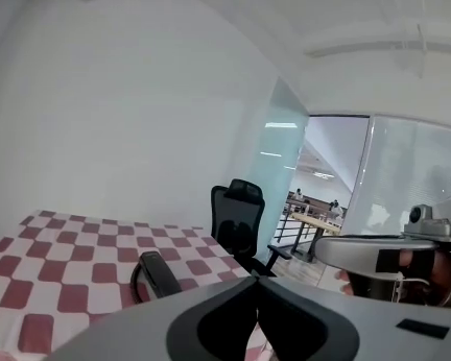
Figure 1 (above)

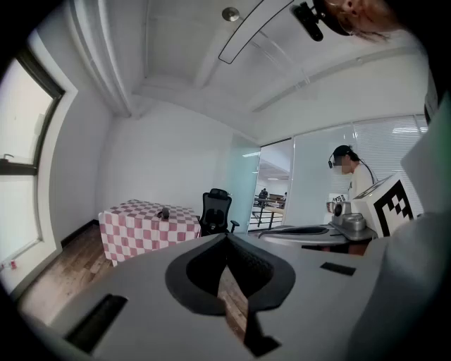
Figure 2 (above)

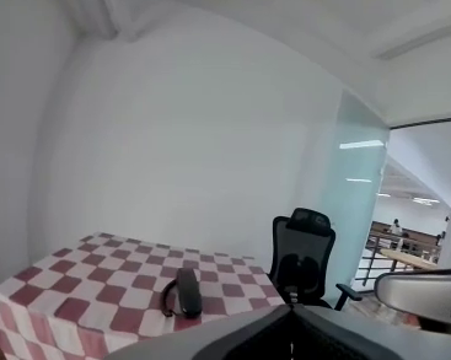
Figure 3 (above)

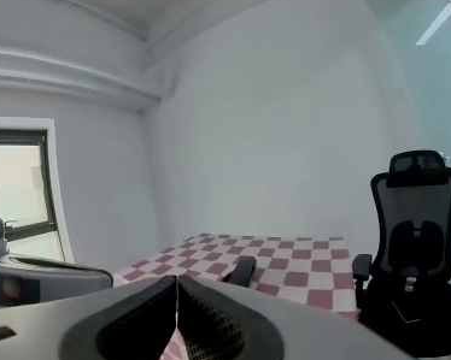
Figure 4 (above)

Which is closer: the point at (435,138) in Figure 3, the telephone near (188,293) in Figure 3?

the telephone near (188,293) in Figure 3

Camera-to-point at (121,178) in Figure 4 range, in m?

about 1.57 m

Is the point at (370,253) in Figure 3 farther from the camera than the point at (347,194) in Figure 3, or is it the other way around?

the point at (370,253) in Figure 3

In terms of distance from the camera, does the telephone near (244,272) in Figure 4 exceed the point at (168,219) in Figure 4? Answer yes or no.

no

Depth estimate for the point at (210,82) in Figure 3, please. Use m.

about 1.45 m

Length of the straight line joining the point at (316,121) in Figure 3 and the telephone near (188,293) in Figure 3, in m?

about 1.70 m

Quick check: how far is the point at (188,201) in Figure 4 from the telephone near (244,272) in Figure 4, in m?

about 1.32 m

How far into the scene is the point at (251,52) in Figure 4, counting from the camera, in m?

about 1.37 m

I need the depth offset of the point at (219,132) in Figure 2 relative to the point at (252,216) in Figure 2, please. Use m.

about -0.84 m

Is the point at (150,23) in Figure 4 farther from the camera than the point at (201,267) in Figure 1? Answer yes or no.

yes

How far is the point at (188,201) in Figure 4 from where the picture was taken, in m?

about 1.76 m

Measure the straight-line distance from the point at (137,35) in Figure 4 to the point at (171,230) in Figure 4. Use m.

about 2.56 m

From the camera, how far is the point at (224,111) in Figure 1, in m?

about 1.43 m

